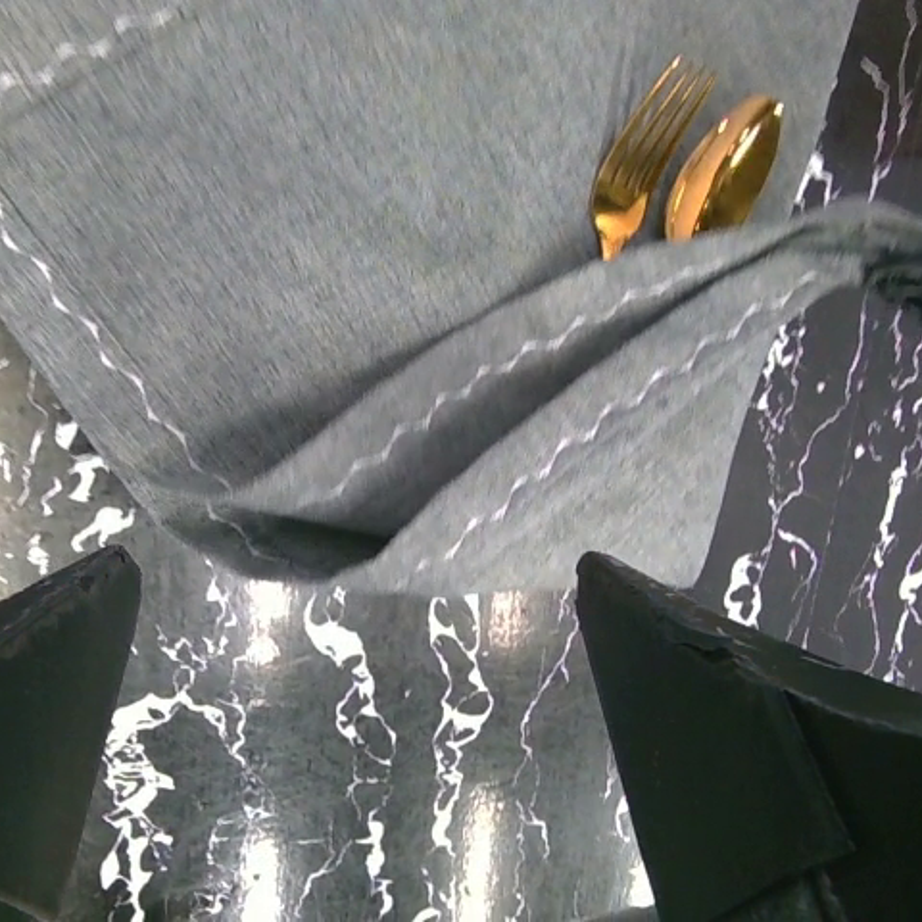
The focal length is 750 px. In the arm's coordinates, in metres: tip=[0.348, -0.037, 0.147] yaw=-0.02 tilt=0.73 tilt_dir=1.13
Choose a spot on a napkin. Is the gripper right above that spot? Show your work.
Napkin: pixel (281, 235)
Spot straight below the gripper: (235, 446)
Gap right in the picture ≈ 0.017 m
Gap up in the picture ≈ 0.074 m
Picture right, in the arm's axes = (cos(yaw), sin(yaw)) = (cos(-0.02), sin(-0.02)) = (1.000, -0.020)
Picture up, in the arm's axes = (-sin(yaw), cos(yaw)) = (0.020, 1.000)
Move = gap right * picture right + gap up * picture up = 0.017 * (1.000, -0.020) + 0.074 * (0.020, 1.000) = (0.018, 0.074) m
Goal = tip + move = (0.348, -0.037) + (0.018, 0.074) = (0.366, 0.037) m
Distance to move = sqrt(0.018^2 + 0.074^2) = 0.076 m
Lined up (within 0.02 m)? 0.076 >= 0.02, so no
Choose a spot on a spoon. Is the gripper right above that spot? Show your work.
Spoon: pixel (721, 181)
Spot straight below the gripper: (235, 446)
Gap right in the picture ≈ 0.188 m
Gap up in the picture ≈ 0.102 m
Picture right, in the arm's axes = (cos(yaw), sin(yaw)) = (cos(-0.02), sin(-0.02)) = (1.000, -0.020)
Picture up, in the arm's axes = (-sin(yaw), cos(yaw)) = (0.020, 1.000)
Move = gap right * picture right + gap up * picture up = 0.188 * (1.000, -0.020) + 0.102 * (0.020, 1.000) = (0.190, 0.098) m
Goal = tip + move = (0.348, -0.037) + (0.190, 0.098) = (0.538, 0.061) m
Distance to move = sqrt(0.190^2 + 0.098^2) = 0.214 m
Lined up (within 0.02 m)? 0.214 >= 0.02, so no
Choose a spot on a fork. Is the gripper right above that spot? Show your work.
Fork: pixel (630, 171)
Spot straight below the gripper: (235, 446)
Gap right in the picture ≈ 0.160 m
Gap up in the picture ≈ 0.106 m
Picture right, in the arm's axes = (cos(yaw), sin(yaw)) = (cos(-0.02), sin(-0.02)) = (1.000, -0.020)
Picture up, in the arm's axes = (-sin(yaw), cos(yaw)) = (0.020, 1.000)
Move = gap right * picture right + gap up * picture up = 0.160 * (1.000, -0.020) + 0.106 * (0.020, 1.000) = (0.162, 0.103) m
Goal = tip + move = (0.348, -0.037) + (0.162, 0.103) = (0.510, 0.066) m
Distance to move = sqrt(0.162^2 + 0.103^2) = 0.192 m
Lined up (within 0.02 m)? 0.192 >= 0.02, so no
